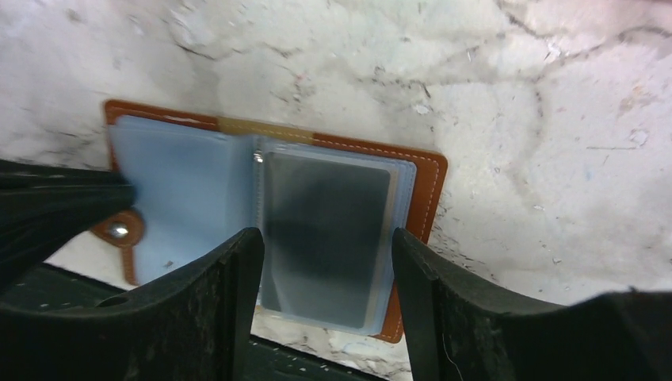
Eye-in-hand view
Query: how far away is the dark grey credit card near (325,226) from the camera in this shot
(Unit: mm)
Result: 157 millimeters
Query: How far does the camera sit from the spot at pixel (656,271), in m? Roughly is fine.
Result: 0.15 meters
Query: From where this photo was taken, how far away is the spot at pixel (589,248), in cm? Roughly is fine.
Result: 15 centimeters
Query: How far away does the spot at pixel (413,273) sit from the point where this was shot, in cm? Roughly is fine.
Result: 10 centimeters
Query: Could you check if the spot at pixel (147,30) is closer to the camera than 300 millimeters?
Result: Yes
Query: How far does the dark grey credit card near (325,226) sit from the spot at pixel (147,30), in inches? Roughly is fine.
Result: 4 inches
